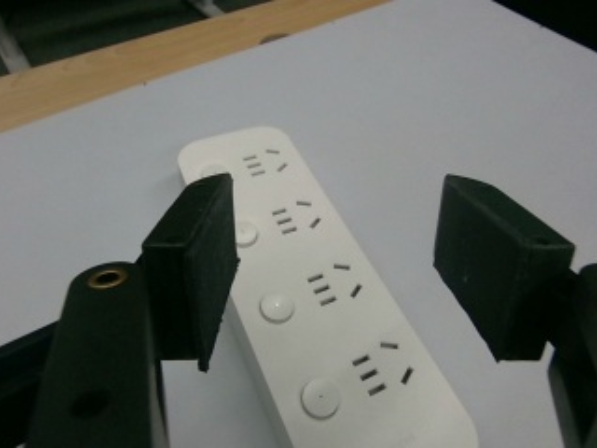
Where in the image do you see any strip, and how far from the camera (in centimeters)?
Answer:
(323, 297), 18.1 cm
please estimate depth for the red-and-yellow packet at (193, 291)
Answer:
I can't find the red-and-yellow packet in this picture.
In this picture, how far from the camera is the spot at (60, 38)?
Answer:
about 165.4 cm
